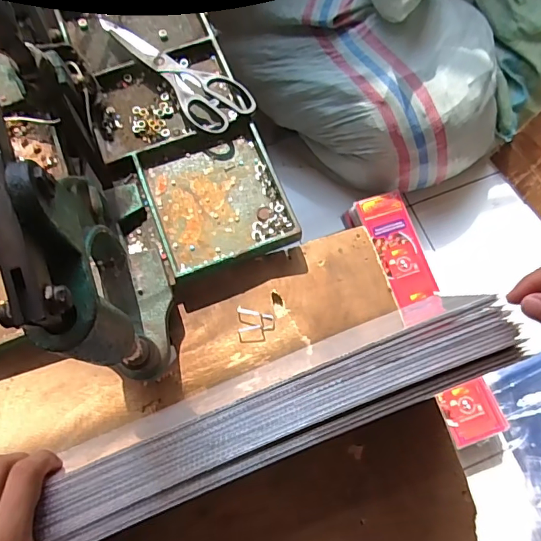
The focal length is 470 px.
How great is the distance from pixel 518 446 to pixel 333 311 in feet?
2.849

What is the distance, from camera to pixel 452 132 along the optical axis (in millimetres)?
1104

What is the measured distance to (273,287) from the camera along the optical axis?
470mm

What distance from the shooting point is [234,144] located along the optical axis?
502mm

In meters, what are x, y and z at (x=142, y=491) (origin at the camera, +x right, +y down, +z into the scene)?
(-0.086, 0.149, 0.314)

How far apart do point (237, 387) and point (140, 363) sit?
0.103 meters

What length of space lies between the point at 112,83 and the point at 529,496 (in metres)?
1.160

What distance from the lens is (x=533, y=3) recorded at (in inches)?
48.27

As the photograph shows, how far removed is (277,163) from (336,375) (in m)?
1.071

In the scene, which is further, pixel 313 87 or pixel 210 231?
pixel 313 87

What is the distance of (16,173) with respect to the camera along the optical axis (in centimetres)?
21.7

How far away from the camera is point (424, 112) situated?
3.507 feet

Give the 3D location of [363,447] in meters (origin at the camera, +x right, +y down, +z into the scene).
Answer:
(0.087, 0.166, 0.438)

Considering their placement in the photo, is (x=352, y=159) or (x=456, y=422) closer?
(x=456, y=422)

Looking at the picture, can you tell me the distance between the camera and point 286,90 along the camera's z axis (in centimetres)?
114.8

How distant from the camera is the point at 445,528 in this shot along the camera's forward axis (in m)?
0.430

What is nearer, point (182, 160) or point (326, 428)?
point (326, 428)

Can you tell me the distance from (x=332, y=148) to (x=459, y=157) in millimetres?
318

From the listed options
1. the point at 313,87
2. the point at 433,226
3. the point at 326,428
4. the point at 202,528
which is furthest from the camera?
the point at 433,226

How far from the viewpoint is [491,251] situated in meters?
1.251

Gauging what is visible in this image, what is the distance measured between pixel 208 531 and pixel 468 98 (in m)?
1.070

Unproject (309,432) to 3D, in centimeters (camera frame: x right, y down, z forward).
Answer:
(2.8, 11.4, 32.8)

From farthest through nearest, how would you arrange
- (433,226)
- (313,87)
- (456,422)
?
(433,226), (313,87), (456,422)
